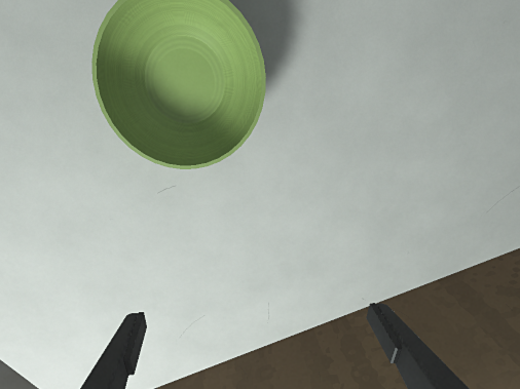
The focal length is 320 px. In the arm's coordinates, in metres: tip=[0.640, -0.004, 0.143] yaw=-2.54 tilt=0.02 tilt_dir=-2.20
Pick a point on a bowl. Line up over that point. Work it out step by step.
Bowl: pixel (179, 74)
Spot straight below the gripper: (231, 156)
Offset right in the picture ≈ -0.041 m
Offset up in the picture ≈ 0.071 m
Picture right, in the arm's axes = (cos(yaw), sin(yaw)) = (cos(-2.54), sin(-2.54)) = (-0.824, -0.566)
Picture up, in the arm's axes = (-sin(yaw), cos(yaw)) = (0.566, -0.824)
Move = offset right × picture right + offset up × picture up = -0.041 × (-0.824, -0.566) + 0.071 × (0.566, -0.824) = (0.074, -0.035) m
New position = tip + move = (0.640, -0.004) + (0.074, -0.035) = (0.714, -0.039) m
Length of the move = √(0.074² + (-0.035)²) = 0.082 m
Lined up before moving (within 0.02 m)? 0.082 ≥ 0.02, so no
